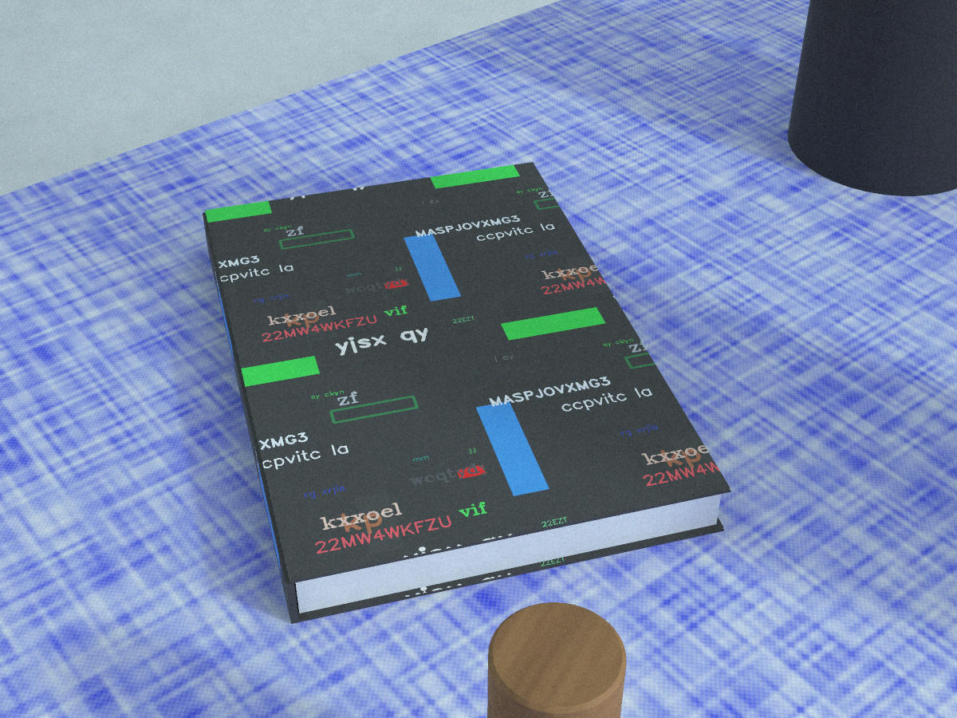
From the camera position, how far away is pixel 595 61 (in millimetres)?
576

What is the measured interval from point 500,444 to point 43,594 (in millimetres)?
126

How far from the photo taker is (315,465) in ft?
1.177

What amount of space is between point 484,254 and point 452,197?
36 mm

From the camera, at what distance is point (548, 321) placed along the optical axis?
1.339 feet

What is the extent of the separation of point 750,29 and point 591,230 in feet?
0.598

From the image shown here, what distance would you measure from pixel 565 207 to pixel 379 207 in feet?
0.236

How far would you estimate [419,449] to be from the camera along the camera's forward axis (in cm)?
36.4

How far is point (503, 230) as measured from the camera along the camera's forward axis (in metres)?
0.446

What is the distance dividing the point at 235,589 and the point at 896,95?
0.941 ft

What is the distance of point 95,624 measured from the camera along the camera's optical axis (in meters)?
0.337

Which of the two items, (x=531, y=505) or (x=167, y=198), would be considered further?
(x=167, y=198)

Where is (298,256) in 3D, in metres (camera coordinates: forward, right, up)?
(0.434, -0.058, 0.033)

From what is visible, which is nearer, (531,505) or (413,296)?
(531,505)

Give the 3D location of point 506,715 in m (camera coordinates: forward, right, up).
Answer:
(0.242, 0.005, -0.064)

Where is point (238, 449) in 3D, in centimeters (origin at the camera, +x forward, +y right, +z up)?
(38.7, -7.0, -2.6)

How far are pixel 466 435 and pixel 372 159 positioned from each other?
179 millimetres

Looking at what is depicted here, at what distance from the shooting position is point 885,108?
1.553 ft

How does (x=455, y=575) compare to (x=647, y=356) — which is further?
(x=647, y=356)

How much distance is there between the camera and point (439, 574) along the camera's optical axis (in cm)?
34.4

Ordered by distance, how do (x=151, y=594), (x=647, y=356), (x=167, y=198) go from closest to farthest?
(x=151, y=594)
(x=647, y=356)
(x=167, y=198)

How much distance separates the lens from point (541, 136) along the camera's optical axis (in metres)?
0.526

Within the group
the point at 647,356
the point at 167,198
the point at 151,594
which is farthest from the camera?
the point at 167,198
